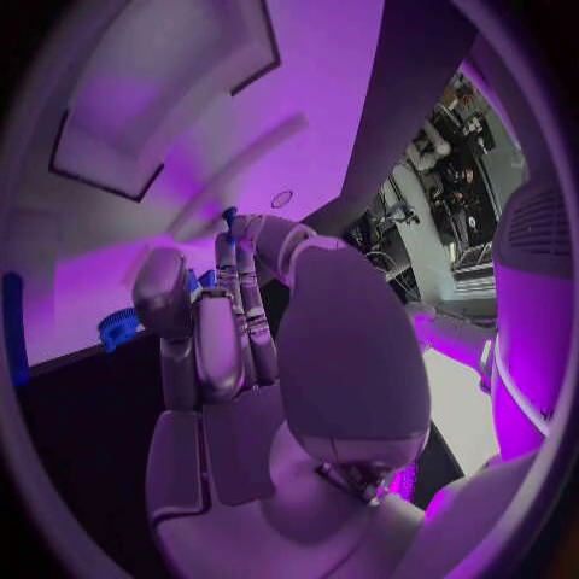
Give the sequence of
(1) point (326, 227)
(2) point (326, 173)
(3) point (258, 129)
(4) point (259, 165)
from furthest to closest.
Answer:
(1) point (326, 227) > (2) point (326, 173) > (4) point (259, 165) > (3) point (258, 129)

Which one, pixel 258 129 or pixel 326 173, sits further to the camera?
pixel 326 173

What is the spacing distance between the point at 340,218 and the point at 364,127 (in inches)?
10.54

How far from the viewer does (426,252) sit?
6.633 ft

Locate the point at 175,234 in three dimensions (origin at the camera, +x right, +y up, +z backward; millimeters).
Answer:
(-80, 31, -101)

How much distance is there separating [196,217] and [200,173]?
0.031 m

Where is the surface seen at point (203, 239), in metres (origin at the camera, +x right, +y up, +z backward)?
(-0.070, 0.034, -0.128)

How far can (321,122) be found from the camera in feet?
0.280

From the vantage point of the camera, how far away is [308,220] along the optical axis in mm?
252

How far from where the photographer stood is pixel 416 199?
1944 millimetres

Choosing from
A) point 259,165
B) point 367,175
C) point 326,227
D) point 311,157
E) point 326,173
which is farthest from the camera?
point 326,227

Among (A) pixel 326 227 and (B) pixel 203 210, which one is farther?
(A) pixel 326 227

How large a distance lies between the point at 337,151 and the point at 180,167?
0.126 meters

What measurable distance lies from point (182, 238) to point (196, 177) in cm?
4.9

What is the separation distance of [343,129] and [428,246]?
298.2 cm

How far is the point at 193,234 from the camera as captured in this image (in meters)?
0.114

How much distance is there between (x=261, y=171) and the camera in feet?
0.317

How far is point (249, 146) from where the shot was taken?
77 millimetres

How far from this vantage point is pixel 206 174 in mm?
77

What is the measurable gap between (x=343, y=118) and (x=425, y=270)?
301.1cm

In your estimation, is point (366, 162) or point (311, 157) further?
point (366, 162)

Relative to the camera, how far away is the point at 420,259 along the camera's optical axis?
209.5cm

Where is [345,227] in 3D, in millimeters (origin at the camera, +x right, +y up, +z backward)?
(198, 158, -493)
